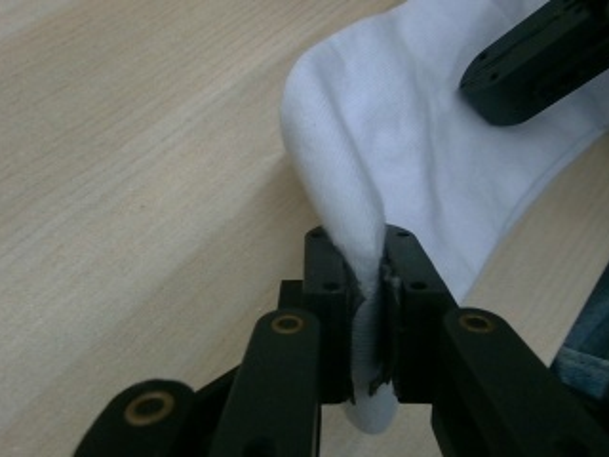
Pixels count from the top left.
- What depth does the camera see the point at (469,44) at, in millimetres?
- 153 mm
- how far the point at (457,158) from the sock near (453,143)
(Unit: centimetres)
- 0.5 cm
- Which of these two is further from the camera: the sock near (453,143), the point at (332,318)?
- The sock near (453,143)
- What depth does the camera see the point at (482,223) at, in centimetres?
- 13.3 cm
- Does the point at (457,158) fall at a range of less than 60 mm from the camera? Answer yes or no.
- No
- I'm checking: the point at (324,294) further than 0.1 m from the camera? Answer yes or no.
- No
